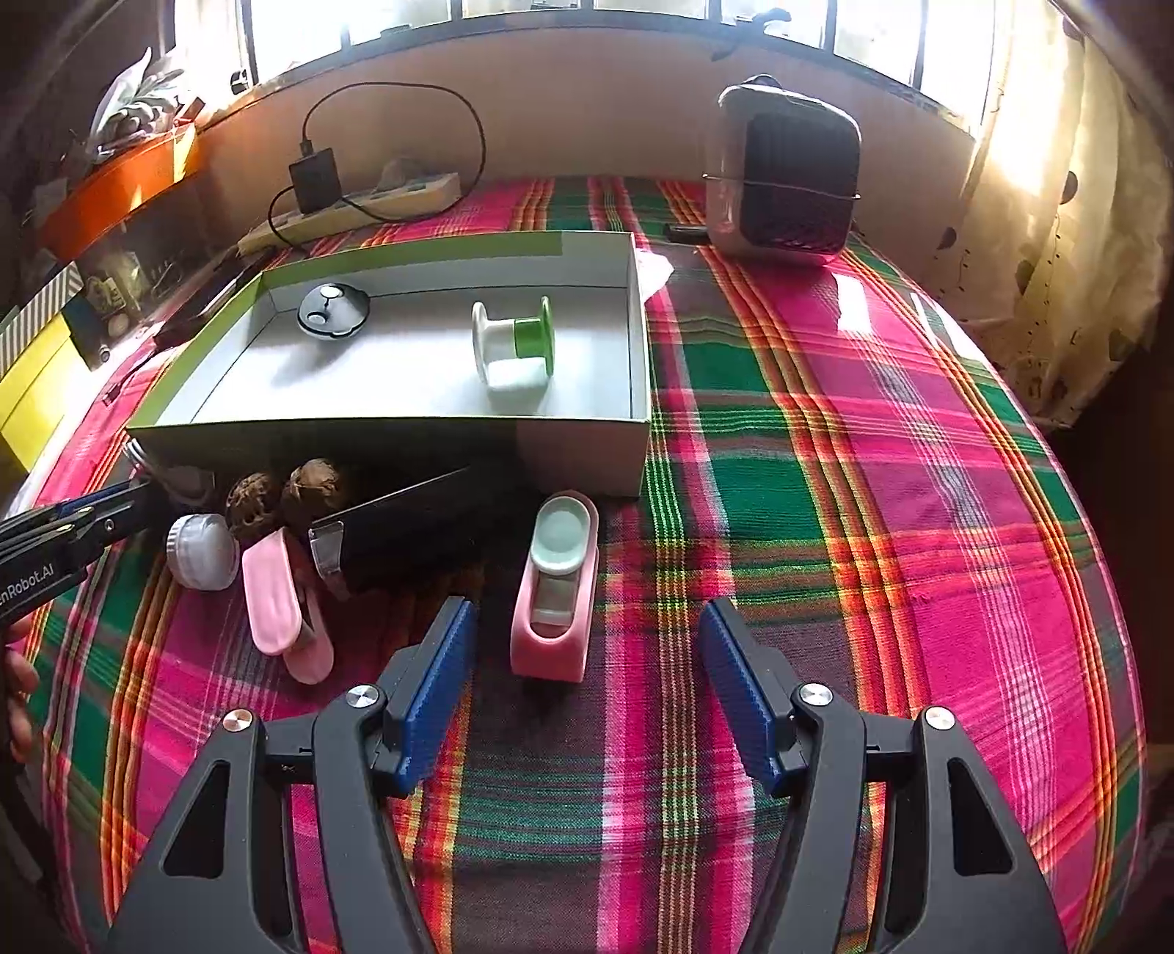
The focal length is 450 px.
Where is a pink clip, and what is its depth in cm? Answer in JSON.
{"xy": [556, 597], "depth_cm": 10.8}
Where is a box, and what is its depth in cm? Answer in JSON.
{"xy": [258, 395], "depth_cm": 18.9}
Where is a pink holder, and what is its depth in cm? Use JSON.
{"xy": [287, 624], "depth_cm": 9.7}
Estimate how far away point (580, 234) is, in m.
0.211
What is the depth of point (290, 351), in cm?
21.0
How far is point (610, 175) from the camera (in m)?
0.431
